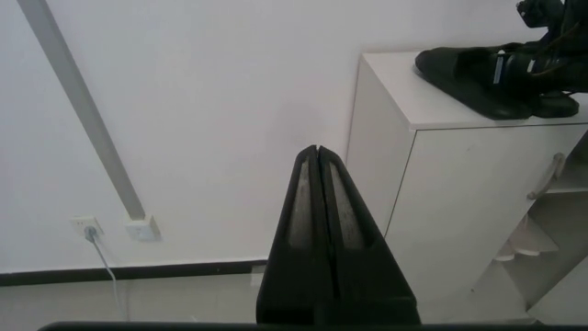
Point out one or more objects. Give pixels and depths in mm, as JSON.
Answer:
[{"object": "cabinet", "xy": [459, 184], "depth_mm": 388}, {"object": "black slippers", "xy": [478, 68], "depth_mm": 379}]

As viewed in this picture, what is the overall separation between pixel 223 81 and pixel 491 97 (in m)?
0.41

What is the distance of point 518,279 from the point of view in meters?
0.74

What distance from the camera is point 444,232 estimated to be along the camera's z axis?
45.6cm

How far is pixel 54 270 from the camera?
33.36 inches

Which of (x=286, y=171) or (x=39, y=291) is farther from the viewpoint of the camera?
(x=39, y=291)

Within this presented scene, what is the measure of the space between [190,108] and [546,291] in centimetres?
85.8

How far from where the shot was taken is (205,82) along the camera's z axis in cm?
54.2

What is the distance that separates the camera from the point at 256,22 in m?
0.49

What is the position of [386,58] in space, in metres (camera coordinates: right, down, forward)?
(0.157, -0.183, 0.496)

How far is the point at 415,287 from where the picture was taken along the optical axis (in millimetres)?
572

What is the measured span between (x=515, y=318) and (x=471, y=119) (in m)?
0.67

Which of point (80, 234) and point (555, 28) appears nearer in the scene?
point (555, 28)

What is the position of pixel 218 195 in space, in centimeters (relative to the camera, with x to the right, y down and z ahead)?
(-17.6, 6.4, 71.2)

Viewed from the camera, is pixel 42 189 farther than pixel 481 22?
Yes

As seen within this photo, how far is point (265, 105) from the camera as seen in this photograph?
57.8cm

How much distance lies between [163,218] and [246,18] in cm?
51.8

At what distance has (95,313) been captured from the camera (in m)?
0.83
